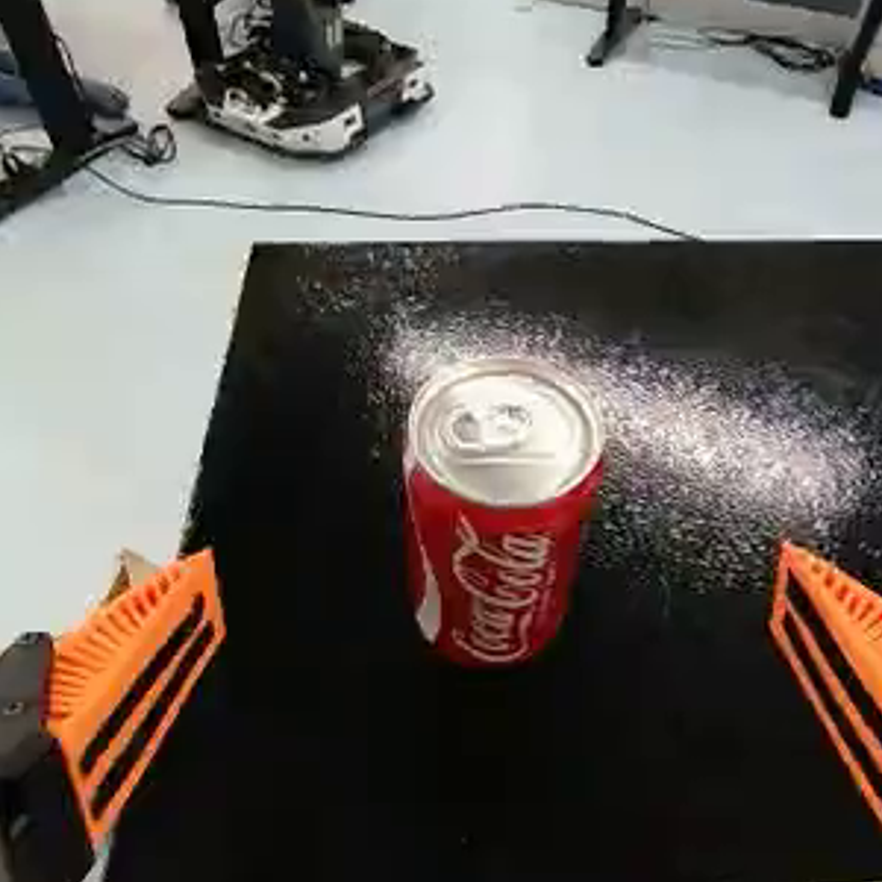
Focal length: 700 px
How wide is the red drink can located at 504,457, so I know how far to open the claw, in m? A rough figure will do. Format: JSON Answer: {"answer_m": 0.05}
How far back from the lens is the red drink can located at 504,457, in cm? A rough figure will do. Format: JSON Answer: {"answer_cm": 20}
